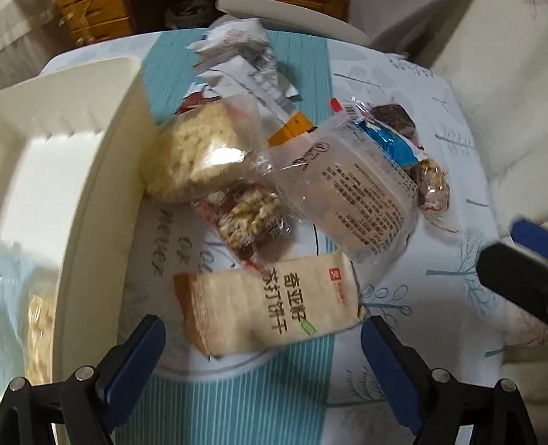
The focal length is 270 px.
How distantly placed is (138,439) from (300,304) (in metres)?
0.169

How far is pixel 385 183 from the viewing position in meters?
0.178

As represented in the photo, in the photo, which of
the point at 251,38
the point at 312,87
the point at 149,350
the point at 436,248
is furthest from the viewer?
the point at 312,87

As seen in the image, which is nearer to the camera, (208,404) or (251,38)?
(208,404)

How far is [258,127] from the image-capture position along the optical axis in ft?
0.558

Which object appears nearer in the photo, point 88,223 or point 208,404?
point 88,223

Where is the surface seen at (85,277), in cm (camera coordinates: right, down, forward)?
(-10.1, 2.8, 11.6)

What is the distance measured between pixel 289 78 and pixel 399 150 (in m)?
0.145

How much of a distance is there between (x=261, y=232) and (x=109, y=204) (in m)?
0.098

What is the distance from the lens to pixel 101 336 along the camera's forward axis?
134 millimetres

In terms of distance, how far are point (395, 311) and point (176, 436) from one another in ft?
0.656

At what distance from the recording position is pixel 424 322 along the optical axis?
19.6 cm

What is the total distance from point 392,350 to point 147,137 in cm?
20.7

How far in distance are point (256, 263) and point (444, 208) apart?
173 millimetres

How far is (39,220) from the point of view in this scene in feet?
0.603

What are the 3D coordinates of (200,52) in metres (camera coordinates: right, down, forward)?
(-0.058, -0.145, 0.187)

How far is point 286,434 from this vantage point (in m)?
0.155

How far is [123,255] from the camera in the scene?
0.559ft

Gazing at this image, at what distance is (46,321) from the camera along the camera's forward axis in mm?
133

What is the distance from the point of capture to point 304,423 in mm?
159

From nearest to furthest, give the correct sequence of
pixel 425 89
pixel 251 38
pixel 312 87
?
pixel 251 38 < pixel 312 87 < pixel 425 89

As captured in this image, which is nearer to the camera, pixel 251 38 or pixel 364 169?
pixel 364 169

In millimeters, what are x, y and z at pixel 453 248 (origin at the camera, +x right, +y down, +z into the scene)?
(179, 21, 223)
